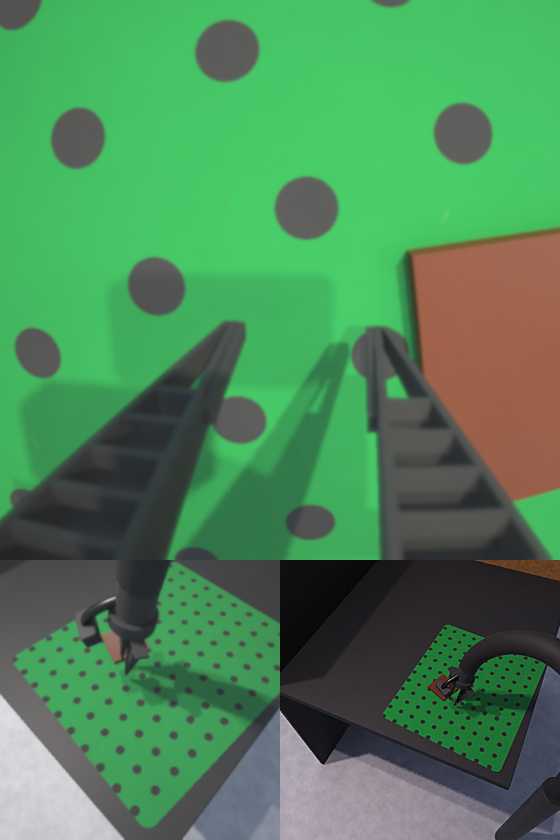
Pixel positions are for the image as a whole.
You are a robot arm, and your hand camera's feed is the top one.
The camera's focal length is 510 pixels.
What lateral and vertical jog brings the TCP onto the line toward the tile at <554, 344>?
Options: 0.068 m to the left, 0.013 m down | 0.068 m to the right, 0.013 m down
0.068 m to the right, 0.013 m down
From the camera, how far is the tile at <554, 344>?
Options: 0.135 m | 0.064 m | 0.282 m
0.135 m
